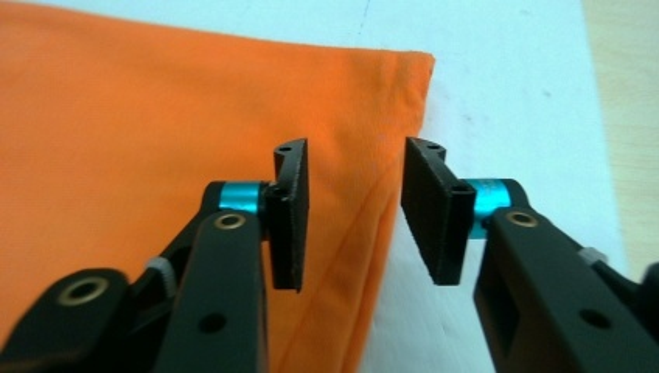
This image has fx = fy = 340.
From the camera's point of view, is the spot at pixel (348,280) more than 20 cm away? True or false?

False

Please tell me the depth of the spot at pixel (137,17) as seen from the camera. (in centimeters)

Roughly 20.3 cm

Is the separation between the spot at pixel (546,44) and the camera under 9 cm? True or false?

False

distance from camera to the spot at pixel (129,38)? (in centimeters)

Roughly 18.2 cm

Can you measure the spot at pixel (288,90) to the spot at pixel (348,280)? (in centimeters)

Roughly 9.5 cm

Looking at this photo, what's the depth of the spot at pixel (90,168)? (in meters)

Roughly 0.145 m

